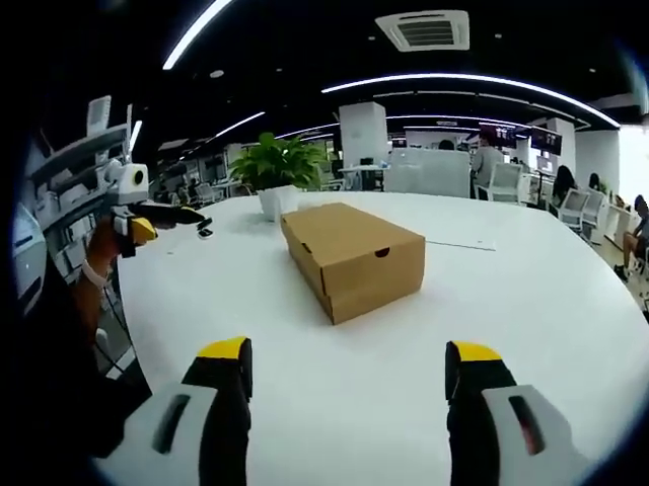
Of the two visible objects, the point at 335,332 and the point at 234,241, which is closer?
the point at 335,332

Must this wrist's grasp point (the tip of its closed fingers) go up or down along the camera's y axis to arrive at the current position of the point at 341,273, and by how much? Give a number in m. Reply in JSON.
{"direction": "up", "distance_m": 0.026}

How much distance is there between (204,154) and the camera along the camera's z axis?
182.06 inches

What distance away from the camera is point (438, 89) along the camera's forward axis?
3455mm

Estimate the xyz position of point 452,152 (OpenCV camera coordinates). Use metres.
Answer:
(0.616, -0.524, 0.960)

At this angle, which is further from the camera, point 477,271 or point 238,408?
point 477,271

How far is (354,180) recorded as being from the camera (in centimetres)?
390.3

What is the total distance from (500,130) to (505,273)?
12.027 ft

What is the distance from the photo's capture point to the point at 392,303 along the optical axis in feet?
1.006

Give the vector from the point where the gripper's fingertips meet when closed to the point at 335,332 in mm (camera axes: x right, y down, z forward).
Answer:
(-16, 55, 139)

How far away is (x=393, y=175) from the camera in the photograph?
115.0 centimetres

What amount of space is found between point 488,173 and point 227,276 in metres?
3.037

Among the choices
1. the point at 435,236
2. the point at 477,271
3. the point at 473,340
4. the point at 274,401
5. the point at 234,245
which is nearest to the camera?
the point at 274,401

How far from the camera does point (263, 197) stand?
0.742 m

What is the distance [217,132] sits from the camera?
14.315 ft

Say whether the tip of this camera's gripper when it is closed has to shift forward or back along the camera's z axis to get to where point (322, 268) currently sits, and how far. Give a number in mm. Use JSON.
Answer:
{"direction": "forward", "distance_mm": 110}

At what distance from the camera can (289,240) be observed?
428 millimetres

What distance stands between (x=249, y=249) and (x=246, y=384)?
51.5cm

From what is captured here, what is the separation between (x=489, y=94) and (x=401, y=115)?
2504 millimetres

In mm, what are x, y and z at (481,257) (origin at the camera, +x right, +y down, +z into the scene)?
(307, 19, 391)

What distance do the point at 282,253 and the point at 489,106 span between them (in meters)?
6.382

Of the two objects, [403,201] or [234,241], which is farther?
[403,201]

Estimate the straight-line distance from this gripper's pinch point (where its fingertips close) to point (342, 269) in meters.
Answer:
0.124

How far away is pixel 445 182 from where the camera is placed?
3.306 feet

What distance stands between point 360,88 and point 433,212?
4.571 m

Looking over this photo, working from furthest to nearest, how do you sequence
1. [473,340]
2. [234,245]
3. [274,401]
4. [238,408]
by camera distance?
[234,245], [473,340], [274,401], [238,408]

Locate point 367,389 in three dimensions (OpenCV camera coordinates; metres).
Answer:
(0.029, 0.145, 0.185)
